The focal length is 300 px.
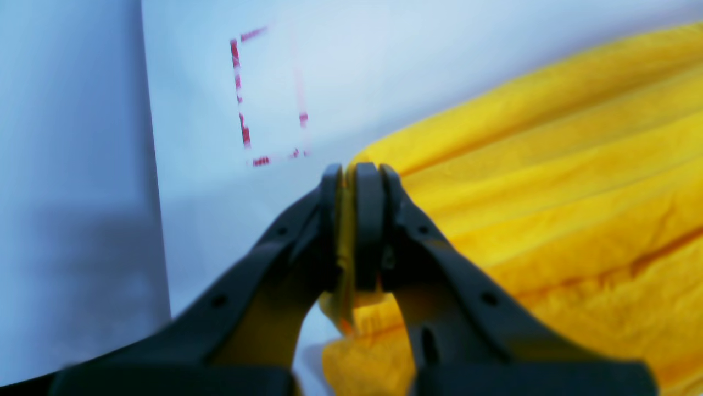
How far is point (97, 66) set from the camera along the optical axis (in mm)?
377

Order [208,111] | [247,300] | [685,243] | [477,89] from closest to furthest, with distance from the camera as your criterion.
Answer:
[247,300], [685,243], [477,89], [208,111]

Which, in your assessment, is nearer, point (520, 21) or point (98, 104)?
point (520, 21)

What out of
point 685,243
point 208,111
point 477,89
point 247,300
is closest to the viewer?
point 247,300

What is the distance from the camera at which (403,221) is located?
0.290ft

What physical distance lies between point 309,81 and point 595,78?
24.4 cm

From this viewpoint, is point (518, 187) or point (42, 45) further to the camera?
point (42, 45)

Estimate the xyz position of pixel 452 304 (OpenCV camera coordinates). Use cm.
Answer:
(2.1, 2.2, 6.5)

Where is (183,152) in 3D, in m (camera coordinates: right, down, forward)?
(-0.209, -0.058, 0.357)

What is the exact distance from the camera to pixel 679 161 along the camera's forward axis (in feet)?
0.61

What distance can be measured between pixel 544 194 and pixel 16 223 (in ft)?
1.63

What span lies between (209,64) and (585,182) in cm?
39.9

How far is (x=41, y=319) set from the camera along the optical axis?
31.8 centimetres

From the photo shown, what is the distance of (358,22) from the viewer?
0.970ft

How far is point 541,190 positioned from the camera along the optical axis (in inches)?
8.23

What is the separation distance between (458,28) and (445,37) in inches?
0.49

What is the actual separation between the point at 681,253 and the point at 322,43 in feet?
1.09

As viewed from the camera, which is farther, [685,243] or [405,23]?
[405,23]

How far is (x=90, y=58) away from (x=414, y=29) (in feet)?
1.33

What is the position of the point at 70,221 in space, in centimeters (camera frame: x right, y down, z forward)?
(-33.3, 2.3, 34.1)

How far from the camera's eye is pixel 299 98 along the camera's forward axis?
31.5 cm

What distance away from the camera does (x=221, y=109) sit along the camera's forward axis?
346 mm

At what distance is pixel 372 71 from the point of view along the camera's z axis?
0.950 ft
